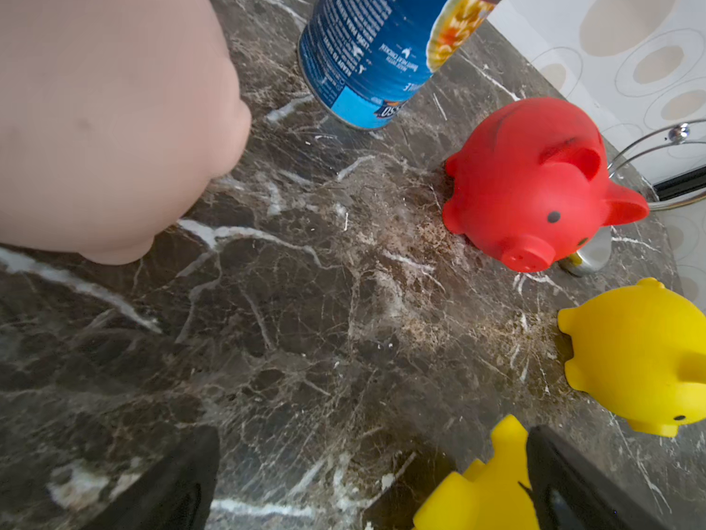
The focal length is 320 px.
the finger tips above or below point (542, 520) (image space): above
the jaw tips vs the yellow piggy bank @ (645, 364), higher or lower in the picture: lower
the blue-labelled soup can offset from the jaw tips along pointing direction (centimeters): 14
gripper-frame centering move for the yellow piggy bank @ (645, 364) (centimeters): 22 to the right, 9 down
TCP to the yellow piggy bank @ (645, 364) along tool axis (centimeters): 13
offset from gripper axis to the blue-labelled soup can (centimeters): 1 to the right, 12 up
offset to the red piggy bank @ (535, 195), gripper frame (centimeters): 10 to the right, 4 up, 13 forward
